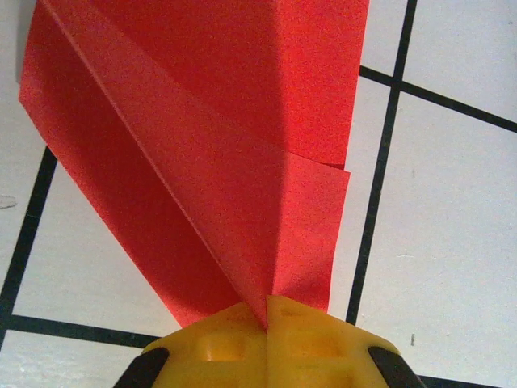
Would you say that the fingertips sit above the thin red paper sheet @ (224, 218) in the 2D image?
No.
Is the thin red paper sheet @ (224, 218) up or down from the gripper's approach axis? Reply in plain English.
For pointing at the thin red paper sheet @ (224, 218), the required vertical shift in the gripper's frame is up.
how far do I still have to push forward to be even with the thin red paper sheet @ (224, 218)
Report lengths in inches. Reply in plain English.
Along the gripper's pointing direction, the thin red paper sheet @ (224, 218) lies ahead of the fingertips by 0.6in.
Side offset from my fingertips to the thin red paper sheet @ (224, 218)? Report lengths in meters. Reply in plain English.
The side offset from the fingertips to the thin red paper sheet @ (224, 218) works out to 0.012m left.
